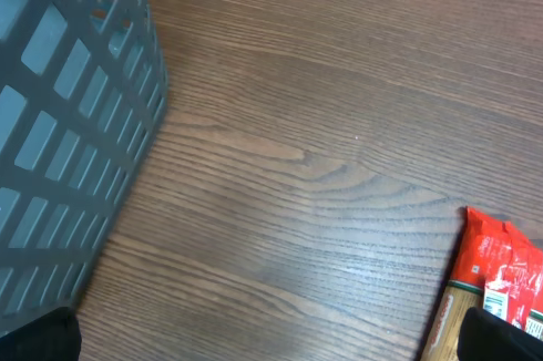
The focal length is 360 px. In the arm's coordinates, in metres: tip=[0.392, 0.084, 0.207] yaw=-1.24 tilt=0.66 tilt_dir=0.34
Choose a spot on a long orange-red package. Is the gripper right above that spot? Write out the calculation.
Long orange-red package: pixel (500, 256)
Going straight down, the gripper lands at: (264, 293)
Offset right in the picture: about 0.181 m
Offset up in the picture: about 0.031 m
Picture right, in the arm's axes = (cos(yaw), sin(yaw)) = (cos(-1.24), sin(-1.24)) = (0.325, -0.946)
Picture up, in the arm's axes = (-sin(yaw), cos(yaw)) = (0.946, 0.325)
Move = offset right * picture right + offset up * picture up = 0.181 * (0.325, -0.946) + 0.031 * (0.946, 0.325) = (0.088, -0.161) m
Target = tip + move = (0.392, 0.084) + (0.088, -0.161) = (0.480, -0.077) m
Length of the move = sqrt(0.088^2 + (-0.161)^2) = 0.183 m
Lined up (within 0.02 m)? 0.183 >= 0.02, so no
